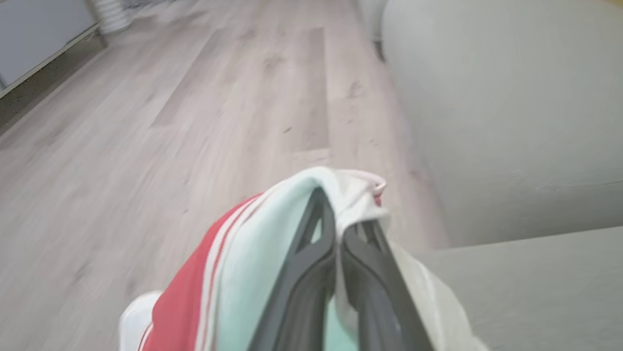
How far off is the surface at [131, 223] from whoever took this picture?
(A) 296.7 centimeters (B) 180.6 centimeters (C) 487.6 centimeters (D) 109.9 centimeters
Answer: (D)
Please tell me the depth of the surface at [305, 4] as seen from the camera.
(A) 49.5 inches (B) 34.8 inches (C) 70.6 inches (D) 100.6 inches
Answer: (D)
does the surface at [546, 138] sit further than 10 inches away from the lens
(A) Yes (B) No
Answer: (A)
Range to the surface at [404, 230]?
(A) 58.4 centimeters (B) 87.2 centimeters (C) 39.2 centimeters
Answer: (B)
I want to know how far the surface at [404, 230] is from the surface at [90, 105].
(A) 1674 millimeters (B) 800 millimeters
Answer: (A)
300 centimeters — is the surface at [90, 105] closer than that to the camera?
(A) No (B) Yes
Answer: (B)
